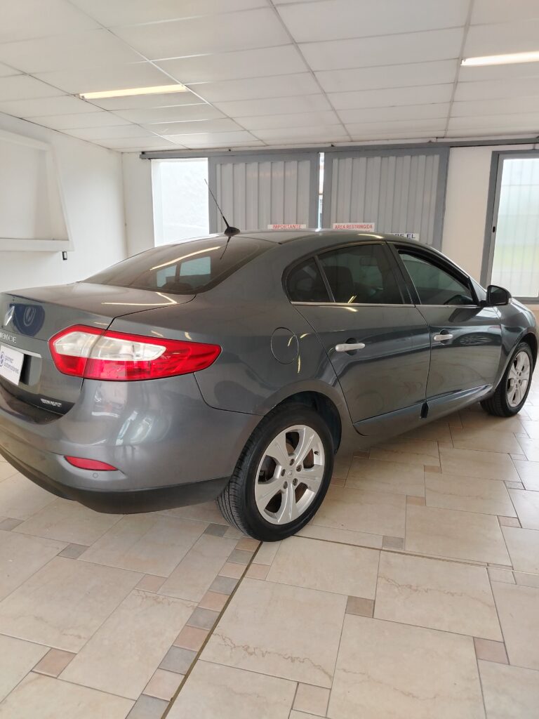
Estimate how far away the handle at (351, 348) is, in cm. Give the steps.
Edges: (335, 349), (365, 346)
Physical span ≈ 14.9 cm
Span in the image = √((365 − 335)² + (349 − 346)²) = 30 px
Focal length ≈ 500 px
Depth = focal length × physical span / span in the image = 500 × 14.9 / 30 = 248.3 cm
